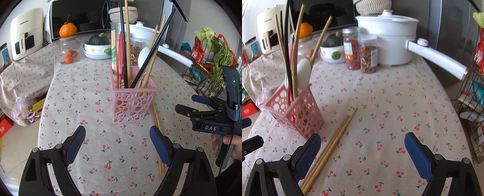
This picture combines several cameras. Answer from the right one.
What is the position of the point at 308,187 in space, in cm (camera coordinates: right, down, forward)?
(-9.5, 14.8, 13.2)

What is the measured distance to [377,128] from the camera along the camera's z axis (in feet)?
0.725

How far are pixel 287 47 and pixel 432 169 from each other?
198 mm

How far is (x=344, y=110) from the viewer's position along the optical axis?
261 millimetres

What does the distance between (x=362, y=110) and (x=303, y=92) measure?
14.0 centimetres

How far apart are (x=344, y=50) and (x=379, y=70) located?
0.448 feet

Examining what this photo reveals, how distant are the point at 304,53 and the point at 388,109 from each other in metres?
0.439

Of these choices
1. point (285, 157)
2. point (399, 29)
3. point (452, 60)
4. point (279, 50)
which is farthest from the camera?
point (279, 50)

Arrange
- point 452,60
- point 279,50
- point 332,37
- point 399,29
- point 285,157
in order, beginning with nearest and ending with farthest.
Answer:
point 285,157
point 452,60
point 399,29
point 332,37
point 279,50

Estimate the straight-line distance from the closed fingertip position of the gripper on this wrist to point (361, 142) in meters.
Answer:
0.084

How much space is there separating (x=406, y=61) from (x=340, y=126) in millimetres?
324

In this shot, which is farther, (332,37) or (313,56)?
(332,37)

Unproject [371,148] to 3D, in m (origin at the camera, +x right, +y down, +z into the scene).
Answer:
(0.015, 0.086, 0.192)

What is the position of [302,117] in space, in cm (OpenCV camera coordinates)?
(-10.3, 2.8, 16.9)

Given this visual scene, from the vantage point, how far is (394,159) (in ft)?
0.565

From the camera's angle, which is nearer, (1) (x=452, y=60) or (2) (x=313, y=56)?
(2) (x=313, y=56)

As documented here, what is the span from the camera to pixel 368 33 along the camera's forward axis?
1.015 ft

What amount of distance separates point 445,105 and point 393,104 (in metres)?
0.155

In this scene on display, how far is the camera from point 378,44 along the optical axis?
1.048ft

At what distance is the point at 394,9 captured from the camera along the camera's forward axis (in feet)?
1.763

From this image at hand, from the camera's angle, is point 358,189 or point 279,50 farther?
point 279,50

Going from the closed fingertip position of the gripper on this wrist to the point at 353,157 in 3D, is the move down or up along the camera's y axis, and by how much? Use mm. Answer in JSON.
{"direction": "down", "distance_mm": 64}

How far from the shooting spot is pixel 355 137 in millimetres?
210

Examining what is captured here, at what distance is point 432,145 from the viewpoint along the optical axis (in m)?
0.179

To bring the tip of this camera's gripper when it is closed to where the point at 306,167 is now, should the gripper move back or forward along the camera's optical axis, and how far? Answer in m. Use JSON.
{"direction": "back", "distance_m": 0.058}

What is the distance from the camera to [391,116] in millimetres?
241

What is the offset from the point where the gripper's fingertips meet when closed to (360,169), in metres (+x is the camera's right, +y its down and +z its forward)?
(-0.007, 0.078, 0.036)
